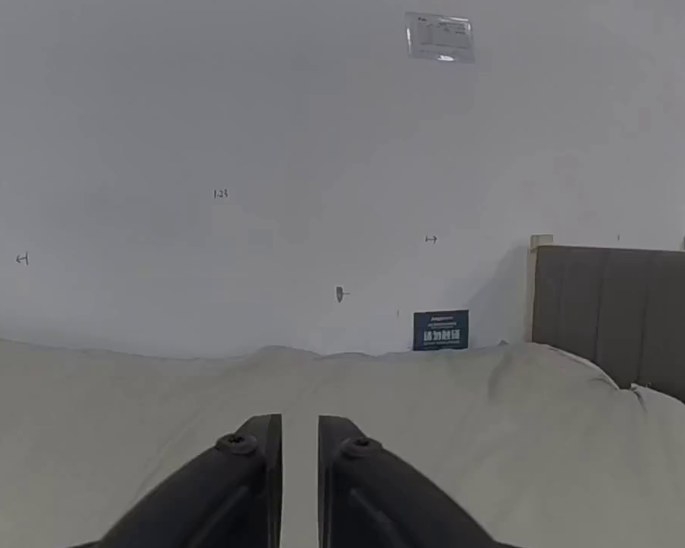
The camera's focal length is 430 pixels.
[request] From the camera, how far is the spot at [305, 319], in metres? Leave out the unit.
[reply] 1.224
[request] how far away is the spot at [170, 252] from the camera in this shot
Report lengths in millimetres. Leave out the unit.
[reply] 1155
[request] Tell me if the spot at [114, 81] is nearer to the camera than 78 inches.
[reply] yes
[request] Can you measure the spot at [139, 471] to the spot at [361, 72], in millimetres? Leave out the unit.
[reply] 1153
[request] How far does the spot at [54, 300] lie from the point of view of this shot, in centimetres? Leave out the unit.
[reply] 111.5
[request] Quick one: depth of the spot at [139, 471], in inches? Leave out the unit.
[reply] 20.9
